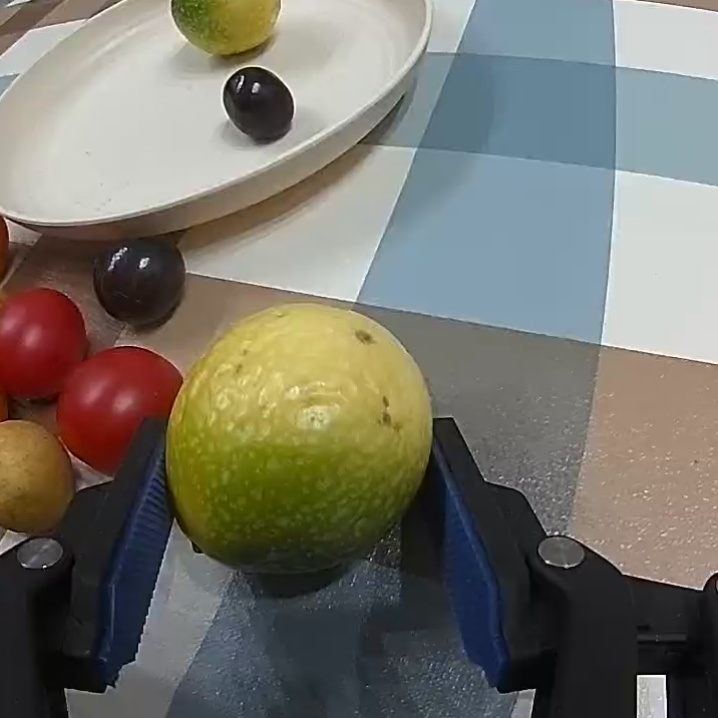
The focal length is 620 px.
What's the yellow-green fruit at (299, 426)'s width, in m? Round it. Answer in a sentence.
I'd estimate 0.05 metres.
